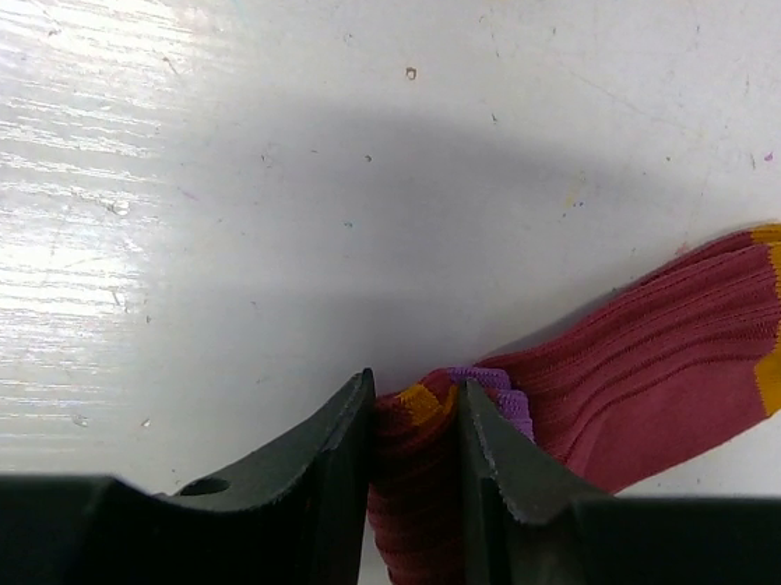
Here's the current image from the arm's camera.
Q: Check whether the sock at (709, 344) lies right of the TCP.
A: yep
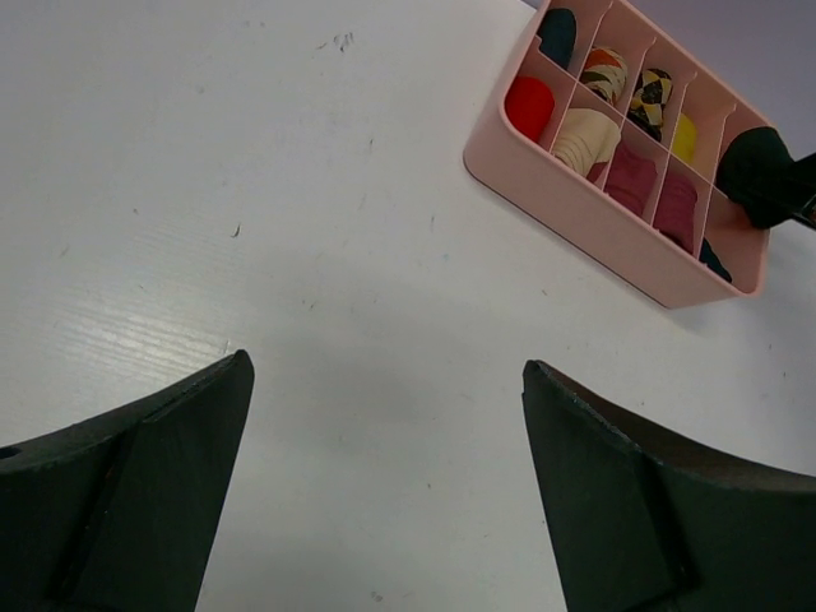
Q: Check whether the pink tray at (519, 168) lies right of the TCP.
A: yep
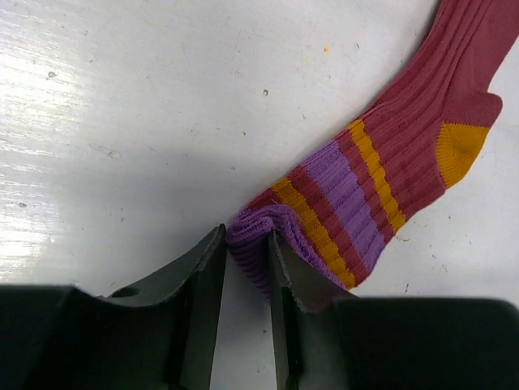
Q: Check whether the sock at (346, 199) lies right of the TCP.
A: yep
